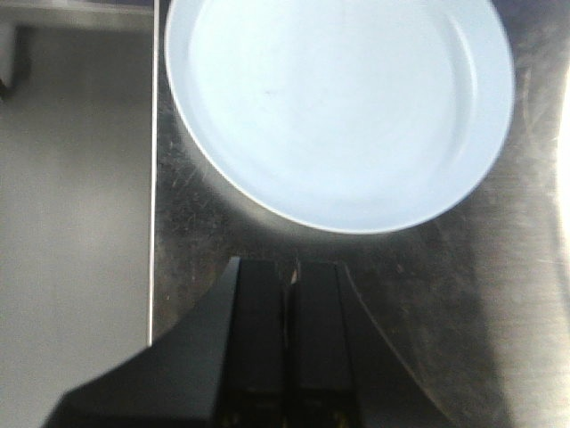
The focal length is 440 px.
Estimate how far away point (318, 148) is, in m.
0.23
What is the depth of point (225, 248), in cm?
21.5
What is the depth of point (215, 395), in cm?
6.2
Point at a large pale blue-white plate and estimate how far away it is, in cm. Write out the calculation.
Pixel: (354, 115)
Edge pixels: (181, 116), (510, 116)
Apparent size = 510 − 181 = 329 px
Physical size ≈ 17.8 cm
Distance = focal length × physical size ÷ apparent size = 440 × 17.8 ÷ 329 = 23.8 cm
